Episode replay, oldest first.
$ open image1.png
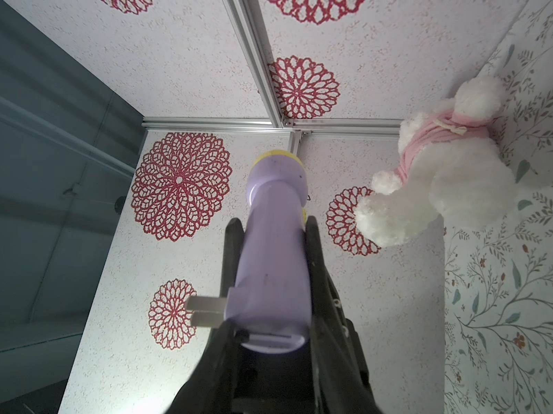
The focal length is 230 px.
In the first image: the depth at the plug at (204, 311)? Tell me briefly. Depth: 10.2 cm.
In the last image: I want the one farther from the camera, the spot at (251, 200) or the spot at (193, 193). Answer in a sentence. The spot at (193, 193) is further.
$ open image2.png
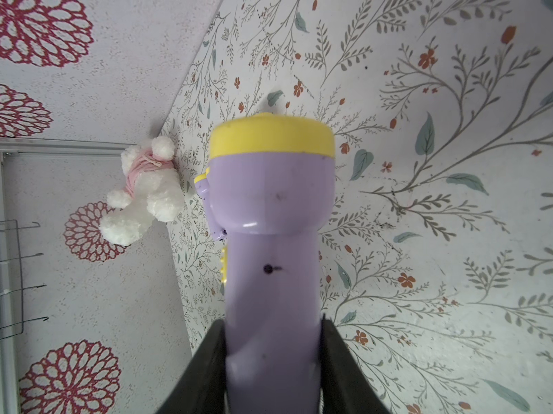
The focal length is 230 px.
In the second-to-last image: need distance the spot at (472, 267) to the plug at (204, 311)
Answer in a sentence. That's roughly 43.8 cm.
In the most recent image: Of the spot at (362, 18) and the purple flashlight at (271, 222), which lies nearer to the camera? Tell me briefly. Closer: the purple flashlight at (271, 222)
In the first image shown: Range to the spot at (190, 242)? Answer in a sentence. The camera is 70.2 cm from the spot at (190, 242).
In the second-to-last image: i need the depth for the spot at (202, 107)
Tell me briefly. Depth: 71.3 cm.
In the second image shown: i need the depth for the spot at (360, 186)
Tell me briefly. 24.9 cm or so.
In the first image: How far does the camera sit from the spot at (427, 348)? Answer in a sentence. I'd say 50.5 cm.
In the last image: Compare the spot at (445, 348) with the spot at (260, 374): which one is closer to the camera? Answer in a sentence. The spot at (260, 374) is closer.
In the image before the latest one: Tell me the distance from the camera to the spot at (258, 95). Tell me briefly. Approximately 61.6 cm.
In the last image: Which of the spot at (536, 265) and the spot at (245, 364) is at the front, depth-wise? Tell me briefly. The spot at (245, 364), I think.
